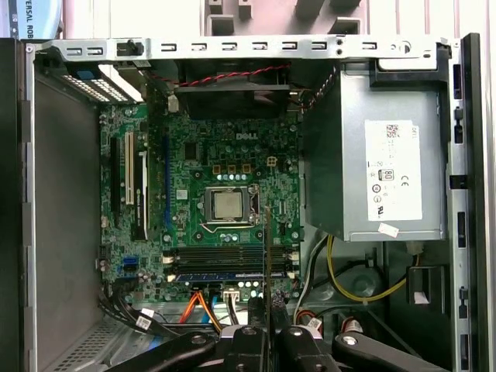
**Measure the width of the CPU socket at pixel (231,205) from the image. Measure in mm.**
46 mm

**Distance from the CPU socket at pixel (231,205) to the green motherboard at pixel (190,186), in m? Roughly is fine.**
0.06 m

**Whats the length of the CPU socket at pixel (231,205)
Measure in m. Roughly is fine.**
0.07 m

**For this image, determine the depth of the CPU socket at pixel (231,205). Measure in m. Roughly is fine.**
0.37 m

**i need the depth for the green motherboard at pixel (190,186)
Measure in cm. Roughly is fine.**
38 cm

